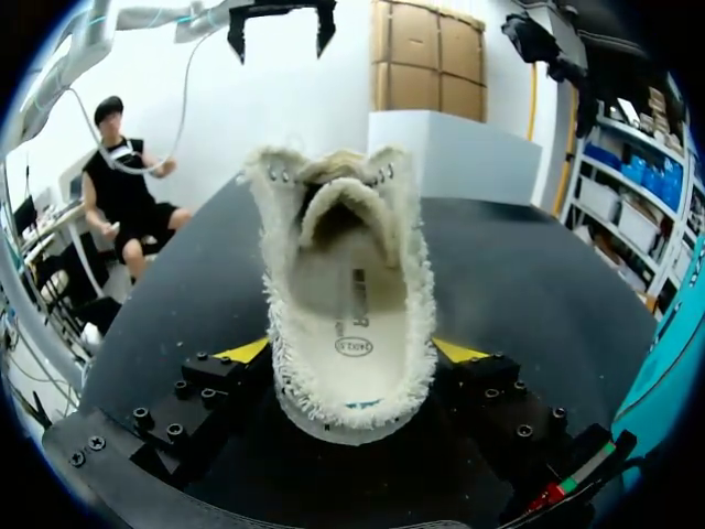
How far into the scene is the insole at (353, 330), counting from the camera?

about 11.1cm

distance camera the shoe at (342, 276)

about 13.6cm

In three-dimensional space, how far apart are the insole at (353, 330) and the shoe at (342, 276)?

about 3.6cm

